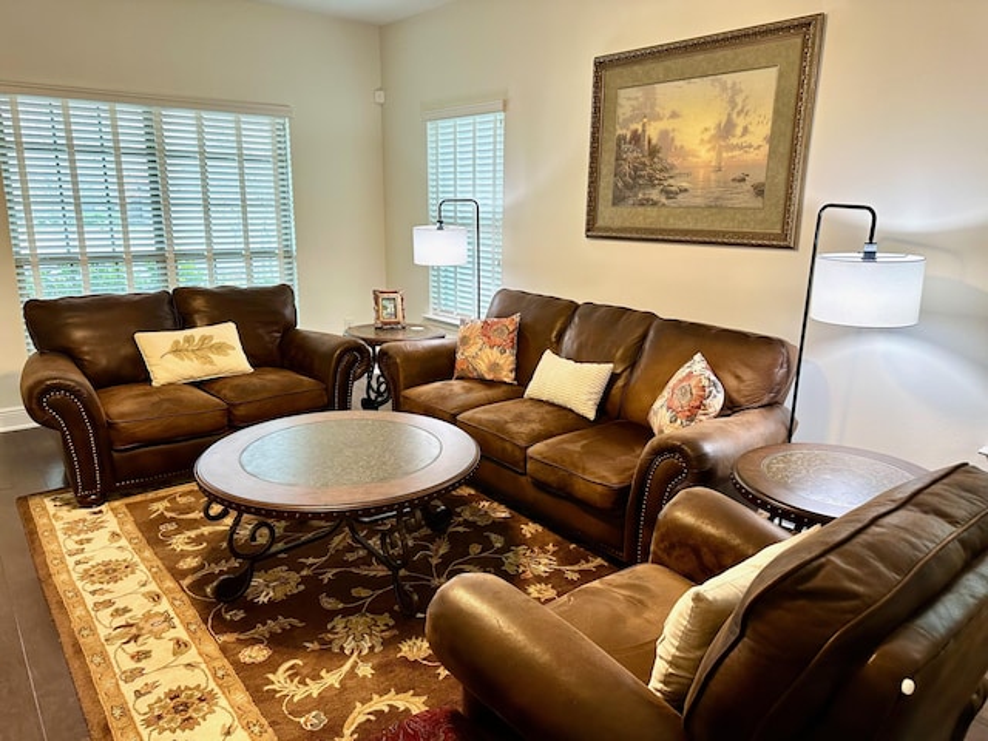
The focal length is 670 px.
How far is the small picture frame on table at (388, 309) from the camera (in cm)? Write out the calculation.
Edge pixels: (387, 289), (387, 328)
Actual size ≈ 27.8 cm
Apparent size = 328 − 289 = 39 px
Depth = focal length × actual size ÷ apparent size = 670 × 27.8 ÷ 39 = 477.6 cm
